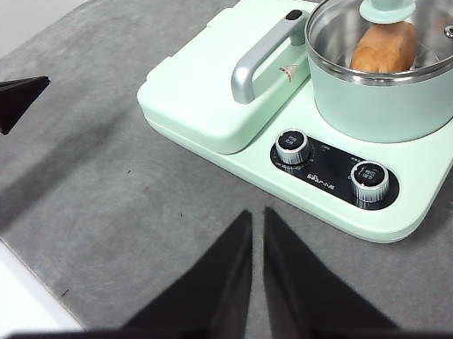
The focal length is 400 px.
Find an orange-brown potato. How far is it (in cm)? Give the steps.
Position in the image: (386, 49)
Edge pixels: (356, 46), (416, 46)
Size in the image = 416 − 356 = 60 px
Actual size ≈ 5.5 cm
Depth = focal length × actual size / size in the image = 400 × 5.5 / 60 = 36.7 cm
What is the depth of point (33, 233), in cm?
48.4
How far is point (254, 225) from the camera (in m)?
0.428
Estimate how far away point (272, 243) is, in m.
0.097
